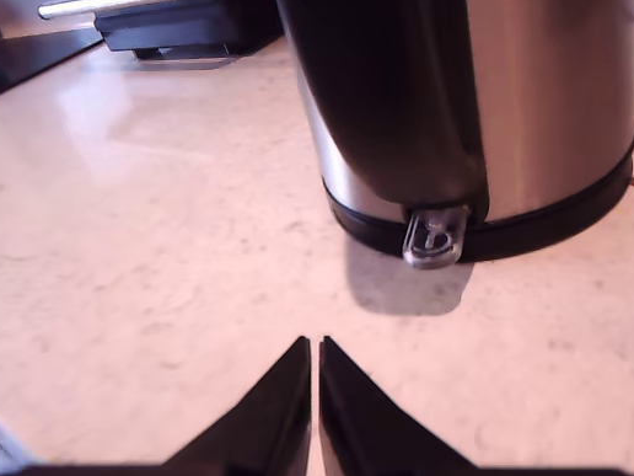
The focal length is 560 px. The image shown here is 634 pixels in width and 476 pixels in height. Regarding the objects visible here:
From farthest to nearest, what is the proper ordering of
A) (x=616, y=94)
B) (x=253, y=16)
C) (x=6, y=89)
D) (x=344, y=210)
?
1. (x=6, y=89)
2. (x=253, y=16)
3. (x=344, y=210)
4. (x=616, y=94)

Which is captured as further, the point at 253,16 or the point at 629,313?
the point at 253,16

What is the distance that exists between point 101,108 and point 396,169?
0.539 metres

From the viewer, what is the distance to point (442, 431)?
0.616 ft

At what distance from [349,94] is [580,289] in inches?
5.34

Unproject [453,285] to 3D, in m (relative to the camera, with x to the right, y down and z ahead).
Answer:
(0.059, 0.021, 0.244)

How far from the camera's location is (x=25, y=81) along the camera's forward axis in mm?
875

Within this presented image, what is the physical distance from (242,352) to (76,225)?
0.691ft

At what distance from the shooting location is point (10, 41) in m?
1.253

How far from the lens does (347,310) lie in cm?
24.5

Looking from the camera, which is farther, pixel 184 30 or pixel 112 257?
pixel 184 30

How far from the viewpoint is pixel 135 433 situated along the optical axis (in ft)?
0.714

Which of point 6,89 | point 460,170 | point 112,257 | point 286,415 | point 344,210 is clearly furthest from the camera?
point 6,89

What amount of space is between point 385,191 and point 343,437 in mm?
110

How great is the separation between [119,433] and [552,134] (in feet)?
0.680

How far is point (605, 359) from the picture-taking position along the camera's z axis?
0.195 metres

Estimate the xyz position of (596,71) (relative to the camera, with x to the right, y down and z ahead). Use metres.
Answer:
(0.108, -0.064, 0.219)

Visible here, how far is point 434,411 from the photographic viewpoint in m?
0.195

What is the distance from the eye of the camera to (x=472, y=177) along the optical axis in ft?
0.678

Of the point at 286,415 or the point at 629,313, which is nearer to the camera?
the point at 286,415

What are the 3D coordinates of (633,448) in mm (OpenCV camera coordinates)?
(93, 62, 168)

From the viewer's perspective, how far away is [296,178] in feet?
1.178

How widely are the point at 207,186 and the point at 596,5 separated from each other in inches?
10.15
